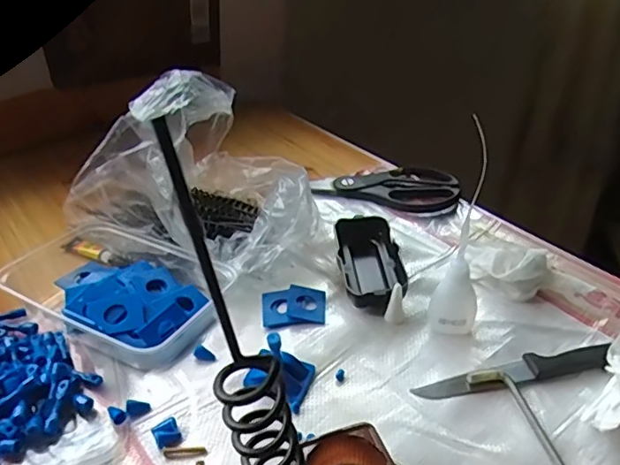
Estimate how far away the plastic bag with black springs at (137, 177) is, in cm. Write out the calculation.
Opposite edges: (129, 102), (271, 267)
True span ~ 20.0 cm
Apparent span = sqrt((271 - 129)**2 + (267 - 102)**2) = 218 px
Focal length ~ 560 px
Distance from the camera = focal length * true span / apparent span = 560 * 20.0 / 218 = 51.4 cm
